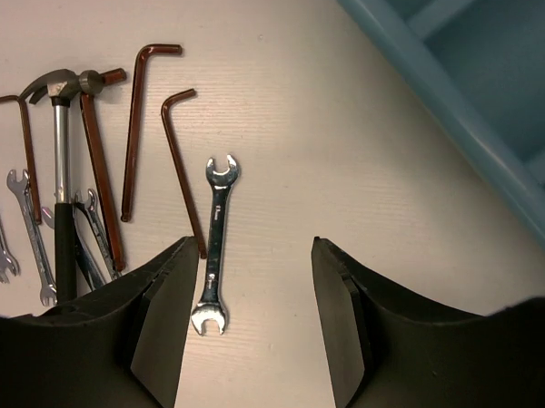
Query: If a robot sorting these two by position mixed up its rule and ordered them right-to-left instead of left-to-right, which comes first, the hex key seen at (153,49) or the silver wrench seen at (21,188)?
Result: the hex key
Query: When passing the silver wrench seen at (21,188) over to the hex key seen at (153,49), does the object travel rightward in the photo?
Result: yes
